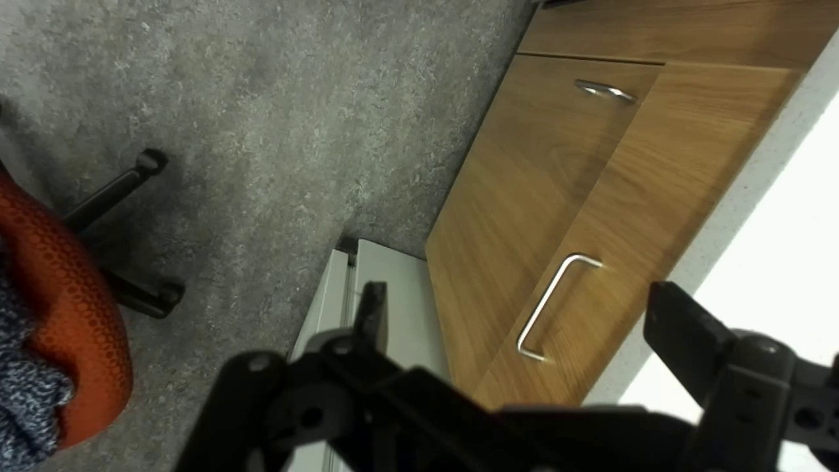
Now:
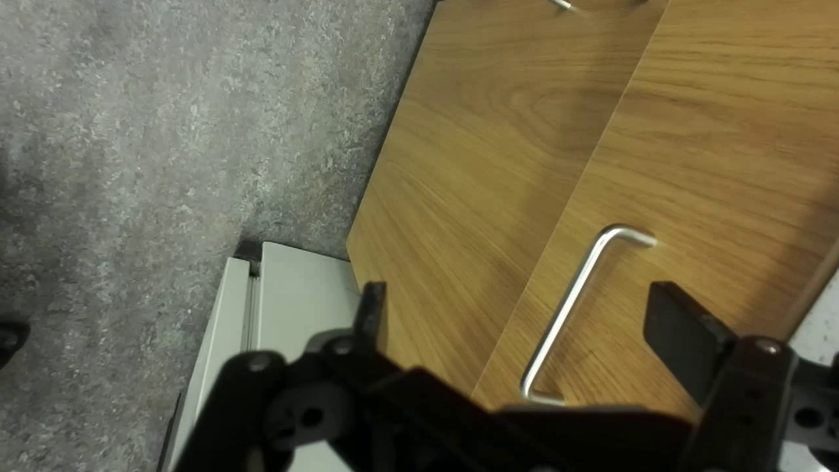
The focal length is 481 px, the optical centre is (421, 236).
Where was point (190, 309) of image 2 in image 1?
[298, 287]
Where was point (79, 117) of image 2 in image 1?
[235, 135]
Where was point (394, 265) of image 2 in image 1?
[459, 267]
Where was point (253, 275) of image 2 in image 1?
[350, 265]
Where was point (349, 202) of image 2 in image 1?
[430, 211]
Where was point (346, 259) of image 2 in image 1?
[423, 259]
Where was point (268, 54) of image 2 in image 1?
[376, 90]
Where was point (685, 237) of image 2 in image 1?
[614, 263]
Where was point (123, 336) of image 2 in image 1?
[248, 303]
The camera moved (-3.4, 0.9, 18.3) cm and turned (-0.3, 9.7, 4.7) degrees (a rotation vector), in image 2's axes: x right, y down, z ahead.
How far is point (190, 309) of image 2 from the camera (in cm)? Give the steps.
Match in image 1: (298, 287)
Lens distortion: small
With the camera's turn undone = (298, 287) rotated by (0.3, -9.7, -4.7) degrees = (212, 301)
Disparity in x = 212 - 190 = 22 px
Pixels from centre = 212 - 421 = -209 px
Depth = (focal length * move right - pixels from centre * move ahead) / disparity = (481 * (-3.4) - (-209) * 18.3) / 22 = (-1635.4 - (-3824.7)) / 22 = 2189.3 / 22 = 99.5 cm
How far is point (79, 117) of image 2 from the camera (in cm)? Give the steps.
Match in image 1: (235, 135)
Lens distortion: small
With the camera's turn undone = (235, 135) rotated by (0.3, -9.7, -4.7) degrees = (125, 144)
Disparity in x = 125 - 79 = 46 px
Pixels from centre = 125 - 421 = -296 px
Depth = (focal length * move right - pixels from centre * move ahead) / disparity = (481 * (-3.4) - (-296) * 18.3) / 46 = (-1635.4 - (-5416.8)) / 46 = 3781.4 / 46 = 82.2 cm
